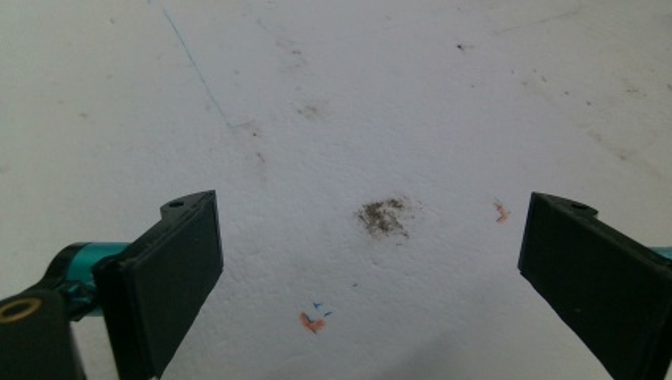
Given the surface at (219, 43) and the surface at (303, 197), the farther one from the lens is the surface at (219, 43).
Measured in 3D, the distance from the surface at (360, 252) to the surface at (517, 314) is 6.5 cm.
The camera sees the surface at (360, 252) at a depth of 14.2 cm.
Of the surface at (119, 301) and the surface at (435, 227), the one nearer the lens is the surface at (119, 301).
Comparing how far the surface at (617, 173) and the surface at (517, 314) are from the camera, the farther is the surface at (617, 173).
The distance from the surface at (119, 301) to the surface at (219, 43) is 19.8 cm.
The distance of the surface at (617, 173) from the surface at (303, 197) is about 16.8 cm.
